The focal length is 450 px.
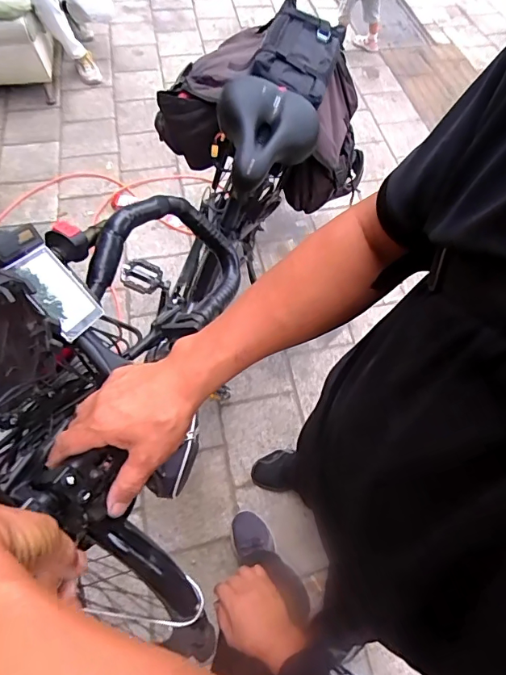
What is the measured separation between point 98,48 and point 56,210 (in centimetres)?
113.7

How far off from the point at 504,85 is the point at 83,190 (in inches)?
73.27

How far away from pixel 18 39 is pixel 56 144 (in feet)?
1.327

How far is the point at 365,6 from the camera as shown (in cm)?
213.4

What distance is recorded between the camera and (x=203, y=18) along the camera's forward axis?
2.313m

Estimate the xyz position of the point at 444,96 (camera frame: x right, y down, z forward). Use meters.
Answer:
(0.959, -1.209, 2.122)

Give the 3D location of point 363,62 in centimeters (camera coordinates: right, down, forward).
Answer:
(56.6, -140.7, 217.4)

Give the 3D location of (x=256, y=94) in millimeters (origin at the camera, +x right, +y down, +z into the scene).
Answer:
(6, -448, 798)

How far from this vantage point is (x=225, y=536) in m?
1.293

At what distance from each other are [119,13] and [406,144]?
5.526 ft

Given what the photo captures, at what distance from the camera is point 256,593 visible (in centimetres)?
76.6

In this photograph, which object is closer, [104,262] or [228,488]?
[104,262]

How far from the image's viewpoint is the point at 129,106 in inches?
79.45

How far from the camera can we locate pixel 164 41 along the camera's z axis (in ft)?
7.401

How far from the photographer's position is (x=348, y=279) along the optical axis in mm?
409

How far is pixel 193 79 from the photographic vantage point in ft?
3.390

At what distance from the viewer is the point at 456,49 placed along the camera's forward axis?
88.60 inches

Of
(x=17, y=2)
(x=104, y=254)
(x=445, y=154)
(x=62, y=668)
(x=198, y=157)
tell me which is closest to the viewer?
(x=62, y=668)

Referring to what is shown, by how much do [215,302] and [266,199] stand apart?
392 mm

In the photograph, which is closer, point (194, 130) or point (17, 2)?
point (194, 130)

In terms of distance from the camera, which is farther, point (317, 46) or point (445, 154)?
point (317, 46)

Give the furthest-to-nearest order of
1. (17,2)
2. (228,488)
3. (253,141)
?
(17,2), (228,488), (253,141)

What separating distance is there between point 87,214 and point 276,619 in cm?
153.8
